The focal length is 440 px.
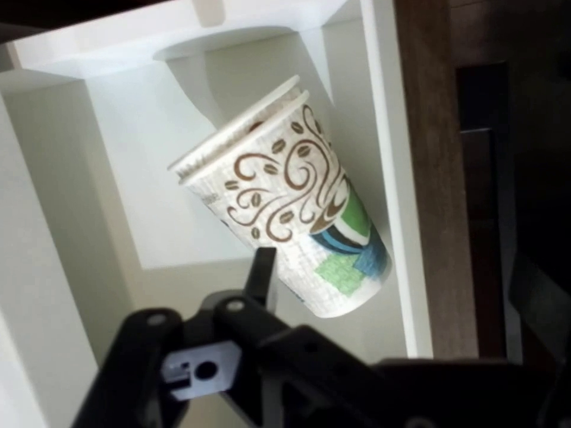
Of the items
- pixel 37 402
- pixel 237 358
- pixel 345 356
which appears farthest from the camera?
pixel 37 402

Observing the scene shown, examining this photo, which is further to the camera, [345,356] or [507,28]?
[507,28]

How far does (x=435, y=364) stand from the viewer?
0.094 m

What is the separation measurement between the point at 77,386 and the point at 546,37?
0.973 metres

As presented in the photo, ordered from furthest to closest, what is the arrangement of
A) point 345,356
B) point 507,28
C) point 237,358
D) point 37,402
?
point 507,28
point 37,402
point 237,358
point 345,356

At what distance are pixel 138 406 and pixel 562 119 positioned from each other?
3.332ft

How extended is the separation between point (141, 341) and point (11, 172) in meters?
0.146

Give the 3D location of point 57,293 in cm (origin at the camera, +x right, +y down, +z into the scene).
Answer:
(-11.3, 4.0, 22.3)

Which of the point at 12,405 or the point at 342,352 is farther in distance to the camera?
the point at 12,405

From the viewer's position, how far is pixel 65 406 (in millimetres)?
218

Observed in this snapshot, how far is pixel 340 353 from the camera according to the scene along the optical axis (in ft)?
0.291

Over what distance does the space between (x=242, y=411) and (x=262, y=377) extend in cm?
1.9

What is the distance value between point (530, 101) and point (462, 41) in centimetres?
18.9

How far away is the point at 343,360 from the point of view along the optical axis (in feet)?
0.284

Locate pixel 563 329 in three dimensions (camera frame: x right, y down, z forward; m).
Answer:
(0.080, 0.033, 0.121)

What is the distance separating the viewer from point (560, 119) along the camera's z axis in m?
0.870

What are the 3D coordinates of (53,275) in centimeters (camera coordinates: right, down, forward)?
(-11.4, 3.0, 22.2)

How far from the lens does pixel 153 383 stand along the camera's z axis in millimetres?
90

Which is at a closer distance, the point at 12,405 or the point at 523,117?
the point at 12,405

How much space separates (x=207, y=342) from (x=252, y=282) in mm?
23

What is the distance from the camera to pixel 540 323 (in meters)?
0.134

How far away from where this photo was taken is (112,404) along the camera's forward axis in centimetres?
8.3

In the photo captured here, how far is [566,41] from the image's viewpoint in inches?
32.61
